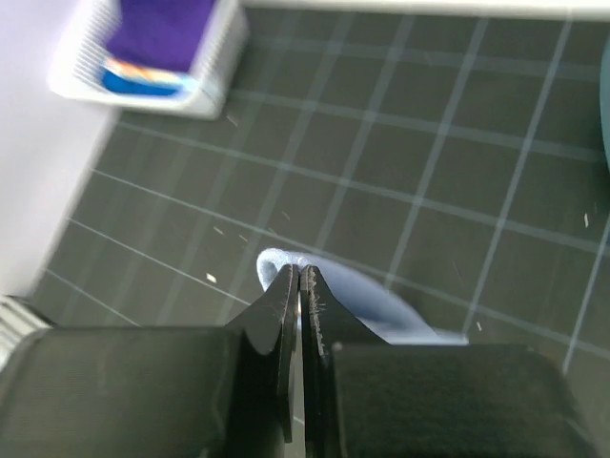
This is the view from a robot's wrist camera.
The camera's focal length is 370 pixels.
Operator: What's the camera's distance to the surface at (87, 64)? Give it in centimetres. Reply in plain English.
Robot: About 72.6 cm from the camera.
Operator: distance from the surface at (582, 249) to the surface at (219, 131)? Give it in centimetres. Reply in plain English.
Robot: Close to 56.0 cm.
Operator: How far is the surface at (219, 131) from where the picture was taken? Give it in centimetres. Reply in plain English.
Robot: It's 65.8 cm away.
Operator: Verify: the surface at (261, 236) has smaller depth from the camera than the surface at (494, 318).
Robot: No.
Operator: Where along the depth axis is the surface at (511, 342), counting from the camera? Give it in centimetres. Reply in plain English.
Robot: Estimated at 42.2 cm.
